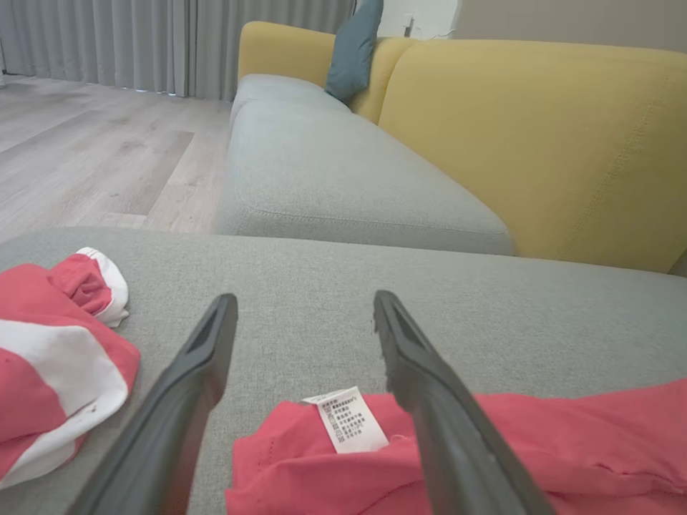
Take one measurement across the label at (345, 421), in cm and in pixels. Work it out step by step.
Real size ~ 2.5 cm
Endpoints: (327, 433), (369, 408)
Apparent size = sqrt((369 - 327)**2 + (433 - 408)**2) = 49 px
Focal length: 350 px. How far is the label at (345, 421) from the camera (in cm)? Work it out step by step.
Depth = focal length * real size / apparent size = 350 * 2.5 / 49 = 17.9 cm
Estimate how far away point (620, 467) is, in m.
0.18
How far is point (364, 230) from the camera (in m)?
0.59
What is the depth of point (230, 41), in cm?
313.5
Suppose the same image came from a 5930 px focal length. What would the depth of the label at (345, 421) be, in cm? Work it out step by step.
Depth = focal length * real size / apparent size = 5930 * 2.5 / 49 = 302.6 cm
